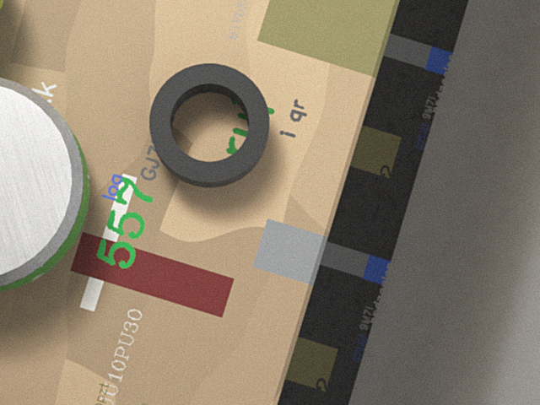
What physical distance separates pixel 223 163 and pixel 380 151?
0.94 meters

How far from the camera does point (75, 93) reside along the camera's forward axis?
1.819 ft

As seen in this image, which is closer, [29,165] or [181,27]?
[29,165]

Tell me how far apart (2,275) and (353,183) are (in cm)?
97.0

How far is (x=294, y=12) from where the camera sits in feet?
1.84

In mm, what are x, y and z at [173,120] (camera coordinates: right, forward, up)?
(-40, 555, 34)

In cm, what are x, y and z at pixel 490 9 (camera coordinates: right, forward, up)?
(21.0, 126.0, 18.4)

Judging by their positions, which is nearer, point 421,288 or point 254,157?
point 254,157

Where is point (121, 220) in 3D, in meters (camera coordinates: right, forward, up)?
(-0.062, 0.549, -0.008)

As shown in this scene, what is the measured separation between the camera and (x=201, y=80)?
0.54m

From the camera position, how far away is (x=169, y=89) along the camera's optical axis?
1.761 feet

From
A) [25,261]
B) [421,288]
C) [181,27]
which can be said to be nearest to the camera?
[25,261]

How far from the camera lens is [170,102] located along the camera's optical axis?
1.759 ft

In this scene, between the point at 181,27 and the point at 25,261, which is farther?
the point at 181,27

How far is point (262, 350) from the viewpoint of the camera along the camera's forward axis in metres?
0.55

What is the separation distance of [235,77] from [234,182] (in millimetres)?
45

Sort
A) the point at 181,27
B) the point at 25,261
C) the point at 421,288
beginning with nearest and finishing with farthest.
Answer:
the point at 25,261, the point at 181,27, the point at 421,288

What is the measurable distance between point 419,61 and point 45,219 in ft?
3.31

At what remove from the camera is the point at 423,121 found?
1470 mm

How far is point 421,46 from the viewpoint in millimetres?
1478

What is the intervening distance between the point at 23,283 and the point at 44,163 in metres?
0.05

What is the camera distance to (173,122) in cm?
55.5

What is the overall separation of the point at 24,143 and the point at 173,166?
60 millimetres
